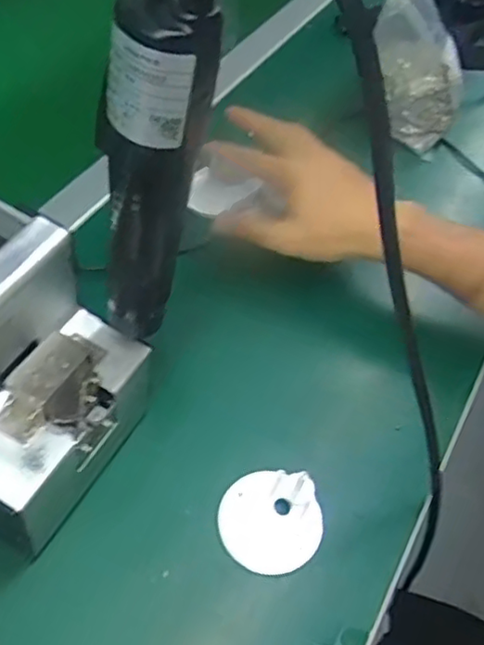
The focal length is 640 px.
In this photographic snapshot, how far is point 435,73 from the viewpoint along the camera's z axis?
2.144 feet

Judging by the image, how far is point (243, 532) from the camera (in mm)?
402

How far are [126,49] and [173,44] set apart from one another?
17 mm

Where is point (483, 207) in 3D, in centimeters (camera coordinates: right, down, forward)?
(23.7, -11.3, 64.3)

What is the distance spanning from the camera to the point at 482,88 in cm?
75.6

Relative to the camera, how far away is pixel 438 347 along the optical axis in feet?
1.915

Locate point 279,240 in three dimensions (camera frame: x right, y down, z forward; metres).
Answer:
(0.029, -0.064, 0.499)

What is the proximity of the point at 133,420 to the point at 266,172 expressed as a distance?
0.228 meters

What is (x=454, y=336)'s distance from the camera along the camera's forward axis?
1.876 feet

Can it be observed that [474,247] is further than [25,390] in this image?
Yes

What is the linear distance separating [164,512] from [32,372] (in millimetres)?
240

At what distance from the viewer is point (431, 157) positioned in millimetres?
666

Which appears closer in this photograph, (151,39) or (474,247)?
(151,39)

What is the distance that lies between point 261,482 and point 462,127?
491mm

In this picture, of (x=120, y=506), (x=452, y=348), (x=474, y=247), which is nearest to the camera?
(x=474, y=247)

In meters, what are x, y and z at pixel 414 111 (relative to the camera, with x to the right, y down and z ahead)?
(0.175, -0.214, 0.661)

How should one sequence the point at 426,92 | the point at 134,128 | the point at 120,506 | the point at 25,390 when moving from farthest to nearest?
the point at 426,92
the point at 120,506
the point at 25,390
the point at 134,128

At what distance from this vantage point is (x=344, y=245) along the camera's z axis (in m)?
0.496

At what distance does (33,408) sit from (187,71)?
0.632ft

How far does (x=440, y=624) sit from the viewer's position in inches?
23.26

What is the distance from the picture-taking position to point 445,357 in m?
0.583
